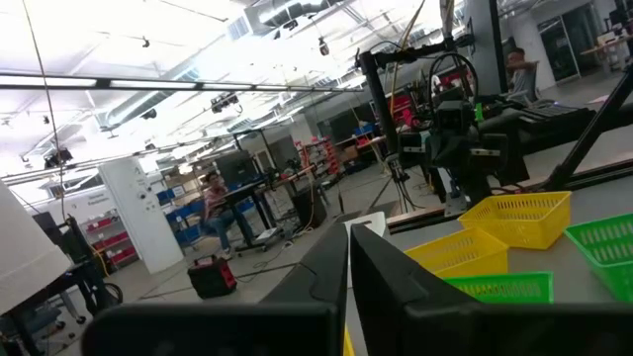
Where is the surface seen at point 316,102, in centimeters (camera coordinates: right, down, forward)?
(-5.0, -113.2, 459.4)

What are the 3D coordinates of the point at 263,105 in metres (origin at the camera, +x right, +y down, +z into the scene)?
(-0.808, -1.099, 4.632)

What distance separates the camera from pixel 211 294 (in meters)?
3.325

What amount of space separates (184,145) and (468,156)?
4462mm

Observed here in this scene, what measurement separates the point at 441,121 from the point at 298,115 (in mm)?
4163

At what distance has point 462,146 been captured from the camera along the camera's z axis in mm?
644

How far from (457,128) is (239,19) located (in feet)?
10.499

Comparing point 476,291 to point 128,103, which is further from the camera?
point 128,103

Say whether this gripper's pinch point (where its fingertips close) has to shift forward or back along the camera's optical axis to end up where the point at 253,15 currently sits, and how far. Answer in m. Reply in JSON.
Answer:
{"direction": "forward", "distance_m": 3.129}

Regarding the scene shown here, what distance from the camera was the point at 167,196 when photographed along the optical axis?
14.442ft

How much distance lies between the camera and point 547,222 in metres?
0.520

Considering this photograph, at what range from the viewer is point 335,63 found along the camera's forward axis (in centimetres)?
435.1

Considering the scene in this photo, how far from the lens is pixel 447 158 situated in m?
0.666

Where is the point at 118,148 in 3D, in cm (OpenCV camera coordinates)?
(-265.5, -42.9, 418.9)

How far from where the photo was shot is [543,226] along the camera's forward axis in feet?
1.689

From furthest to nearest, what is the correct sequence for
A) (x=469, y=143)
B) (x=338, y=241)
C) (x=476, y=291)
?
(x=469, y=143), (x=476, y=291), (x=338, y=241)

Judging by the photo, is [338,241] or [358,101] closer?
[338,241]

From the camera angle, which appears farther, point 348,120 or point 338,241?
point 348,120

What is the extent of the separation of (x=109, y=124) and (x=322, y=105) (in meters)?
2.817

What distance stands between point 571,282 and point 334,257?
49.6 centimetres

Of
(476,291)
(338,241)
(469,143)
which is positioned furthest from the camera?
(469,143)

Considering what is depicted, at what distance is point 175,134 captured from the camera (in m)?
4.495

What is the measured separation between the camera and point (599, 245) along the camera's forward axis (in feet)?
1.457

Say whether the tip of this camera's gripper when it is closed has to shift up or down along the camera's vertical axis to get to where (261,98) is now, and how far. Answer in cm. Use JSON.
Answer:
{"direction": "up", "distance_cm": 121.3}

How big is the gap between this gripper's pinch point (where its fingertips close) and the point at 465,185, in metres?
0.682

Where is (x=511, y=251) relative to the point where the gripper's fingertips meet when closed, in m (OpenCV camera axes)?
(0.329, 0.105, 0.450)

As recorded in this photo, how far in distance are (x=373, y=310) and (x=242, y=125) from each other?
4825 mm
